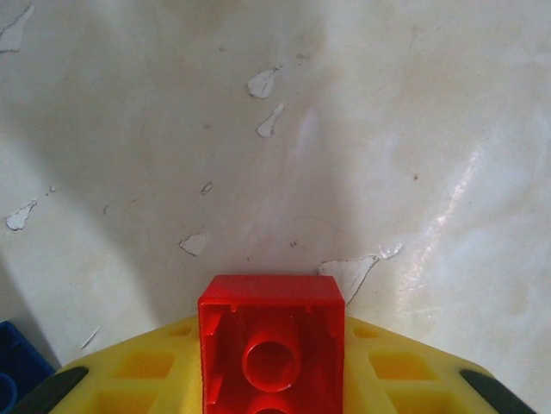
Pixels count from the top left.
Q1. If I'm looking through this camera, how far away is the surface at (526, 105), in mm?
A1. The depth is 84 mm.

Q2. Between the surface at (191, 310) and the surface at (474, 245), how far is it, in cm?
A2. Estimated: 8.0 cm.

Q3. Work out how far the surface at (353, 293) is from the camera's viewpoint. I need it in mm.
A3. Roughly 93 mm.

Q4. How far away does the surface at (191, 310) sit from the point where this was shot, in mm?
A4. Roughly 98 mm from the viewpoint.

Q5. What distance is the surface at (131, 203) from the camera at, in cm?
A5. Somewhere near 9.7 cm.

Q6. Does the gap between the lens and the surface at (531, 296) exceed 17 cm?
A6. Nope

